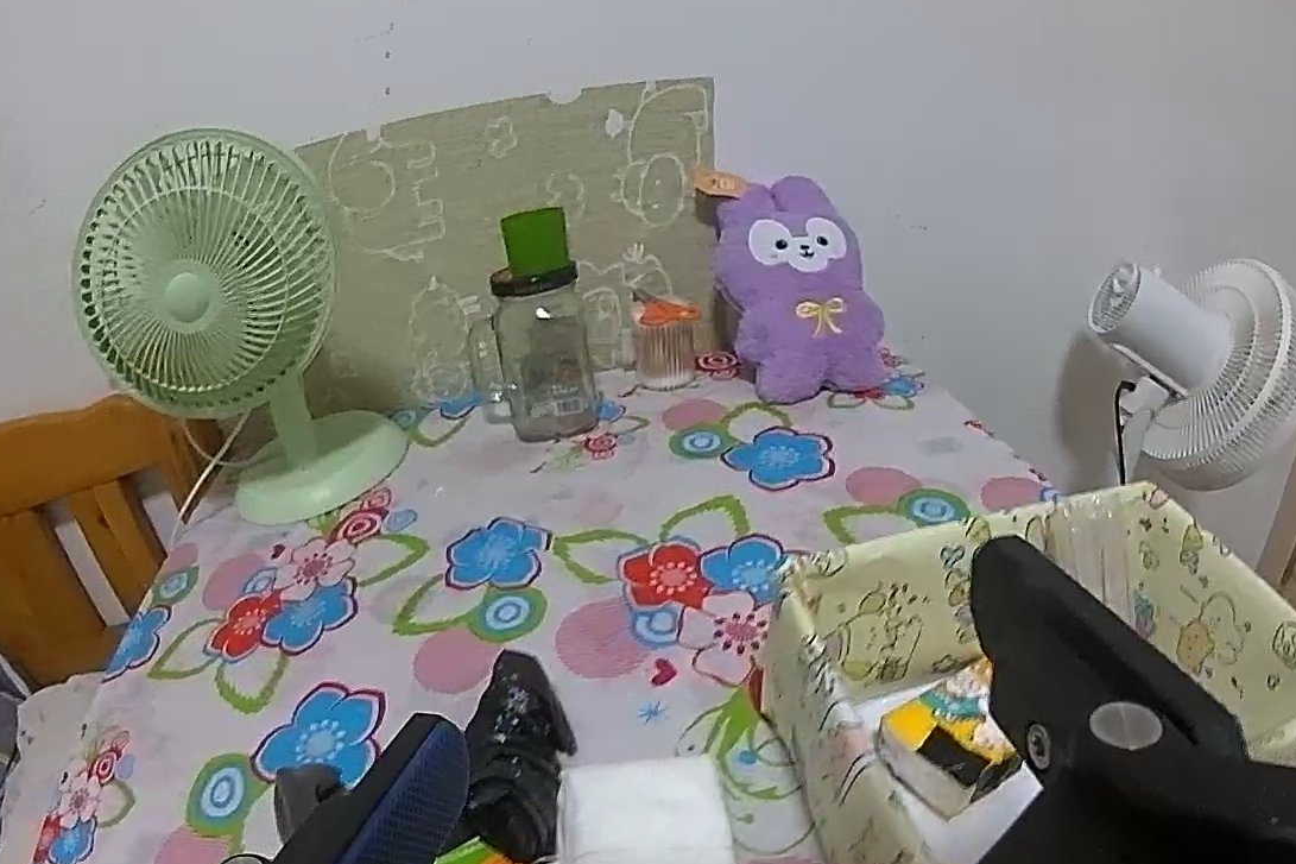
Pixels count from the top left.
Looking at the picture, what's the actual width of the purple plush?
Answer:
12.6 cm
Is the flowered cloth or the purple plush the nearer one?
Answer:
The flowered cloth
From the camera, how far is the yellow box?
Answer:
24.7 cm
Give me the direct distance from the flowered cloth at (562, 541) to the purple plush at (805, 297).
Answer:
29.8 cm
